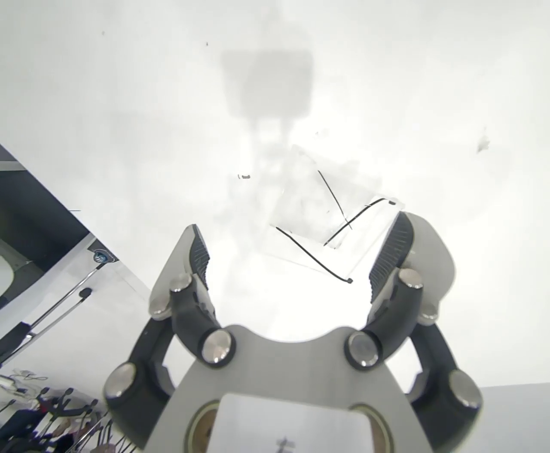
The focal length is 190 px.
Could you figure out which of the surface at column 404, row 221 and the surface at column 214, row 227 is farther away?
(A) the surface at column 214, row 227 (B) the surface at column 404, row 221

A

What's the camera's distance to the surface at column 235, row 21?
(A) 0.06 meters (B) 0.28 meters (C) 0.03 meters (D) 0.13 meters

D

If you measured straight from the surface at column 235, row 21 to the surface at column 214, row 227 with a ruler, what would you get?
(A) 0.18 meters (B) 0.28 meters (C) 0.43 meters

A

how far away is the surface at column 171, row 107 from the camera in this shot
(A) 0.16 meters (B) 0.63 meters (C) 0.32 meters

A

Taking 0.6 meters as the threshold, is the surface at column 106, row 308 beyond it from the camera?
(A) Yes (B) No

A

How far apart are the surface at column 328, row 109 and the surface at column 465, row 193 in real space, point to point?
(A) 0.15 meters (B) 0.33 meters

A

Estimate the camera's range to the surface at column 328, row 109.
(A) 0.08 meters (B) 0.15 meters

B

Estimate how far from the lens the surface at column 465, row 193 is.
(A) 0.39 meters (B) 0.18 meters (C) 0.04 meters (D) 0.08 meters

B

